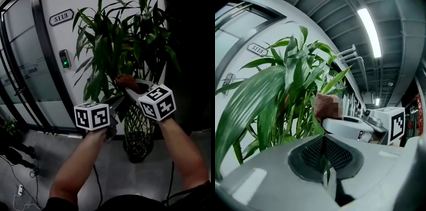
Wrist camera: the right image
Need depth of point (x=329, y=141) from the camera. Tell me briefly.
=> Seen from the camera, point (x=329, y=141) lies at a depth of 0.088m.
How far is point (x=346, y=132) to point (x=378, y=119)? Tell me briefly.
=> The actual distance between point (x=346, y=132) and point (x=378, y=119) is close to 0.084m.
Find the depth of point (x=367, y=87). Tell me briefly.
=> The z-distance from the camera to point (x=367, y=87) is 2.178m.
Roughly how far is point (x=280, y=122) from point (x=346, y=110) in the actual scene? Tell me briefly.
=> The Euclidean distance from point (x=280, y=122) to point (x=346, y=110) measures 1.946m.
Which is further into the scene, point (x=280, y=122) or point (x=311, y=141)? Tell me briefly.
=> For point (x=280, y=122) versus point (x=311, y=141), the deeper object is point (x=280, y=122).
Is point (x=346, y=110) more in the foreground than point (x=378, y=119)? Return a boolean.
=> false
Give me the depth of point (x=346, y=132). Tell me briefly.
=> Along the camera's viewing axis, point (x=346, y=132) is 0.105m out.
